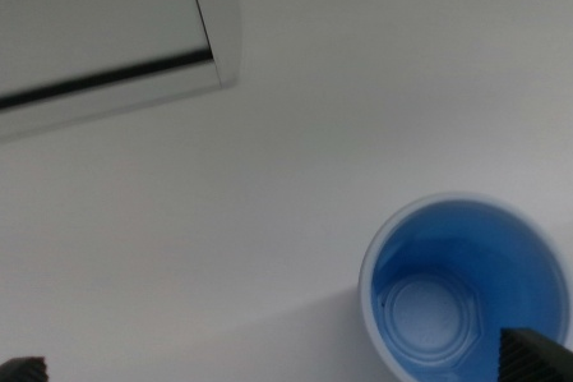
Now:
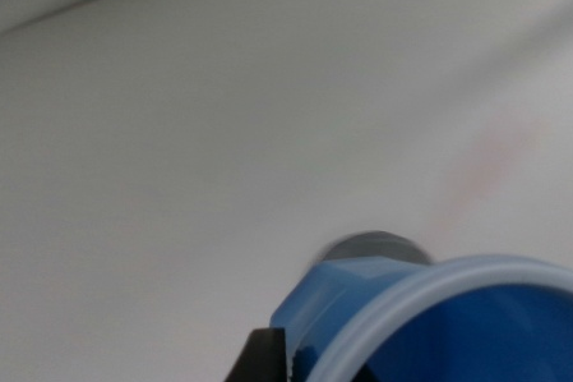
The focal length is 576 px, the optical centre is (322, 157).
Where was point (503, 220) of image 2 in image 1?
out of view
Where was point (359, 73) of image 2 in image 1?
out of view
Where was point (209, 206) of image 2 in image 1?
out of view
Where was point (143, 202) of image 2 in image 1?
out of view
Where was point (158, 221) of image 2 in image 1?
out of view
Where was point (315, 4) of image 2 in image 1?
out of view
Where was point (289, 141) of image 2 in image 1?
out of view
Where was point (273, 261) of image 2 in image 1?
out of view
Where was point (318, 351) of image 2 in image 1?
on the gripper
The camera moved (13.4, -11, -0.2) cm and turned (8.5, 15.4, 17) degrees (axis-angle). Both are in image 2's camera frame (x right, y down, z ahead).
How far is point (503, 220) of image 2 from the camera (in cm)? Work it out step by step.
Same point in image 1: out of view, so can't triangulate
Depth by eye ~ 35.5 cm
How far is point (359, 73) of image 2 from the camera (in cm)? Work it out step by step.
Same point in image 1: out of view, so can't triangulate
Depth by eye ~ 38.8 cm
